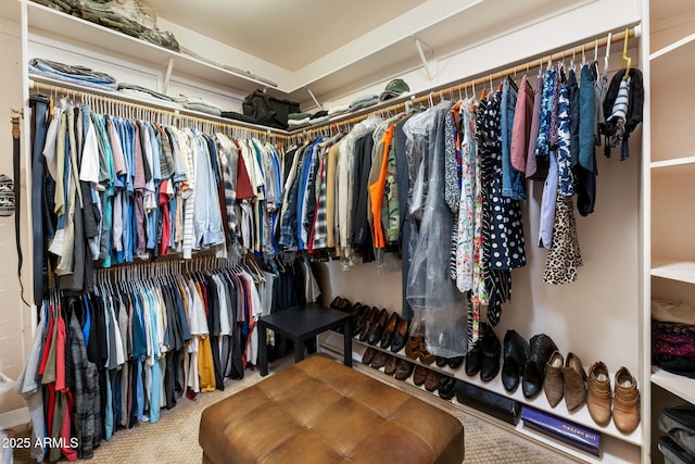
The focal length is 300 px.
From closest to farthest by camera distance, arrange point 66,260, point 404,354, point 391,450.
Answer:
point 391,450 → point 66,260 → point 404,354

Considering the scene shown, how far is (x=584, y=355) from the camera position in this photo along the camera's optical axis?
5.06 feet

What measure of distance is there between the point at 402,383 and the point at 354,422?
105 centimetres

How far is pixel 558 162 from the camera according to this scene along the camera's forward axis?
116 cm

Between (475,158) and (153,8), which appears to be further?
(153,8)

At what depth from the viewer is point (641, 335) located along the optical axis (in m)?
1.22

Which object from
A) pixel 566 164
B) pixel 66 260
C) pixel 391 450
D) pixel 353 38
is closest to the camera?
pixel 391 450

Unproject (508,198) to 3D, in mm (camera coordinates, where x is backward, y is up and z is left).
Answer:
(-1333, 148, -710)

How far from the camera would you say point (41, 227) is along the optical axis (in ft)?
4.45

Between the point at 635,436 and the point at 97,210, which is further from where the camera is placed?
the point at 97,210

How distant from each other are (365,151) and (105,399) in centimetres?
191

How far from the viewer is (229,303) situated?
2082 mm

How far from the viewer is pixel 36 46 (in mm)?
1652

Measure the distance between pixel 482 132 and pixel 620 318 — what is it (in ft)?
3.65

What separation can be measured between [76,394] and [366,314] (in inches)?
66.2

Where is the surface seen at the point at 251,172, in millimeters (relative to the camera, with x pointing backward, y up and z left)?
(-2088, 412, 662)

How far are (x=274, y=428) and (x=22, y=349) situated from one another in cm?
166

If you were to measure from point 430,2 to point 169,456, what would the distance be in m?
3.02

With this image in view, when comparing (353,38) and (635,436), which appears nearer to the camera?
(635,436)

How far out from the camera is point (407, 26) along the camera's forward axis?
7.07 ft

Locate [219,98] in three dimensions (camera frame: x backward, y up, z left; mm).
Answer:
(-2449, 1080, 1032)

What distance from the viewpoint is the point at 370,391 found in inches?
48.4

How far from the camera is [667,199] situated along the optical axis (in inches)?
52.6
